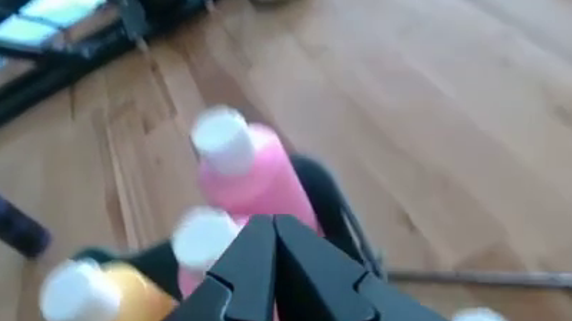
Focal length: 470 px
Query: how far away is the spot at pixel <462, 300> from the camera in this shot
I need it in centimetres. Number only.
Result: 30.7
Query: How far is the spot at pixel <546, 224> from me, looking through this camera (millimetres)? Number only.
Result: 320
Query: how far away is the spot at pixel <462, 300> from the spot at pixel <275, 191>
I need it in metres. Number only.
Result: 0.155
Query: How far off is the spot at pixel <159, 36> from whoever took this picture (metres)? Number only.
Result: 0.614
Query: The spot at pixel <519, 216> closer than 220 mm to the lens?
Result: nope
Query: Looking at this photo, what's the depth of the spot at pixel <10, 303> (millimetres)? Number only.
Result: 413
